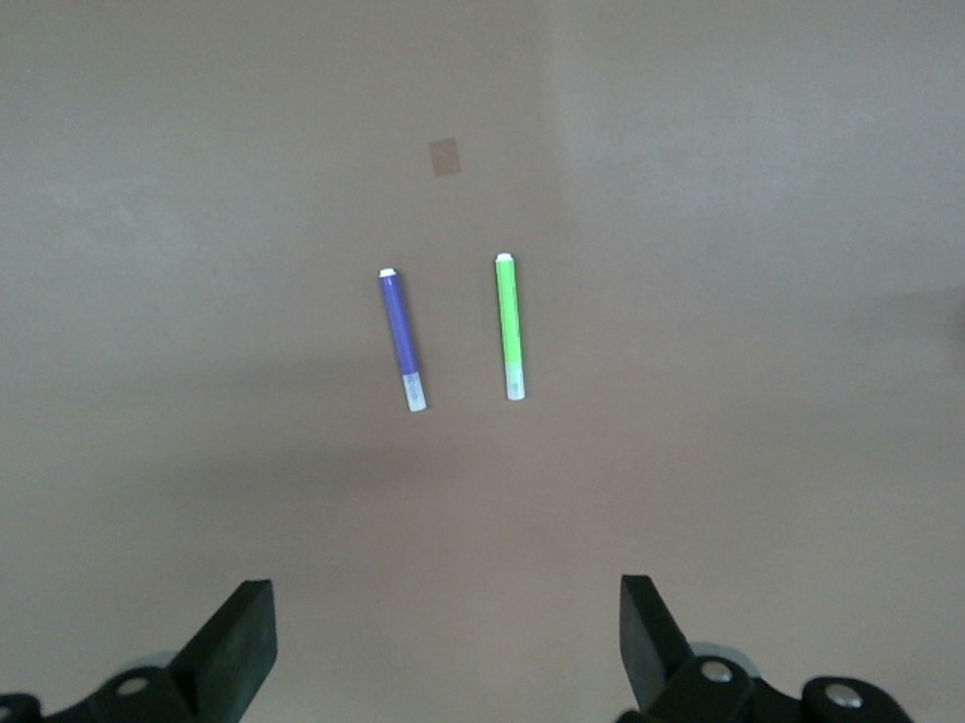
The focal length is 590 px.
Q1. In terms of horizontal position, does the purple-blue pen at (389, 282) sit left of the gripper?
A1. Yes

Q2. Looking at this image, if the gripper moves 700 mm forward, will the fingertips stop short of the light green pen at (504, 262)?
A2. No

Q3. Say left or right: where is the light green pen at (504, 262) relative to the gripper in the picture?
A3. right

